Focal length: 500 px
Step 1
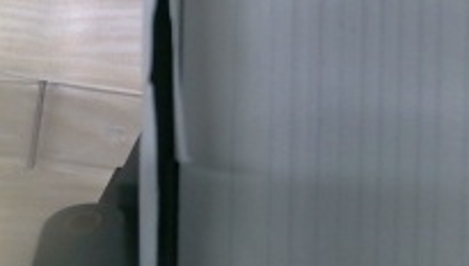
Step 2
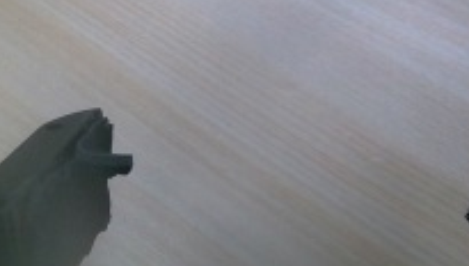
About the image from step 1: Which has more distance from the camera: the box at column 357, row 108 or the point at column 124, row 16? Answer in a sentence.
Of the pair the point at column 124, row 16 and the box at column 357, row 108, the one farther out is the point at column 124, row 16.

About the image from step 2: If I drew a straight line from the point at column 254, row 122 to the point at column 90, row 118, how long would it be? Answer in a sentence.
distance from the point at column 254, row 122 to the point at column 90, row 118 is roughly 80 mm

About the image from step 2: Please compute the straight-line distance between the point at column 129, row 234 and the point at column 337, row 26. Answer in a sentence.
The vector from the point at column 129, row 234 to the point at column 337, row 26 has a length of 99 mm.

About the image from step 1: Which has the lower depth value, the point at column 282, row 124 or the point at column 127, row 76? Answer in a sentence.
Comparing how far the point at column 282, row 124 and the point at column 127, row 76 are from the camera, the nearer is the point at column 282, row 124.

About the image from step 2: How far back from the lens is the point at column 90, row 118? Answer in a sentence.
Along the camera's viewing axis, the point at column 90, row 118 is 91 mm out.

